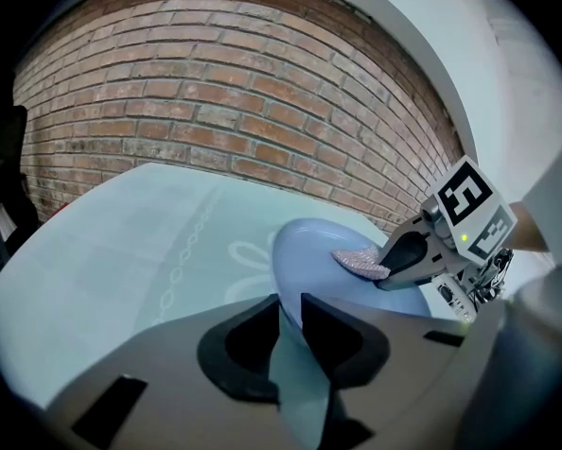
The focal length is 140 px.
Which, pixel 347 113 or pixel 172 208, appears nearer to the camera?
pixel 172 208

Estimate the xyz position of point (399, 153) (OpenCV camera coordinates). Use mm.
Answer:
(487, -299, 445)

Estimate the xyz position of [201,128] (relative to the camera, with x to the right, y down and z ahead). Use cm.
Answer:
(-21.7, -26.1, 31.5)

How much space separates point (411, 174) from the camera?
50.9cm

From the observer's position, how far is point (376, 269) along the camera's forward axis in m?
0.172

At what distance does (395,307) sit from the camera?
141 millimetres

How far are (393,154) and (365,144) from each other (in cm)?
15.8

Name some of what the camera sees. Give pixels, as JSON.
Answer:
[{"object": "brick wall", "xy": [220, 99]}]

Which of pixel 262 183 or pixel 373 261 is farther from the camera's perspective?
pixel 262 183

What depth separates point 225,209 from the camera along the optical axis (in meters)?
0.243

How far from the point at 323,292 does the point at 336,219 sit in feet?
0.902

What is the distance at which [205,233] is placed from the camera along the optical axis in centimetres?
17.7

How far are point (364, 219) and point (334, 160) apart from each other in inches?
10.14

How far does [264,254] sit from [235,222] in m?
0.077

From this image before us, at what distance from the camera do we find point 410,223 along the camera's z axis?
163 millimetres

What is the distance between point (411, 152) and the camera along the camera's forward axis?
44.7 cm

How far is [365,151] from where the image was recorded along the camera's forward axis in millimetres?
427

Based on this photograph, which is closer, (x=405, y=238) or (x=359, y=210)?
(x=405, y=238)
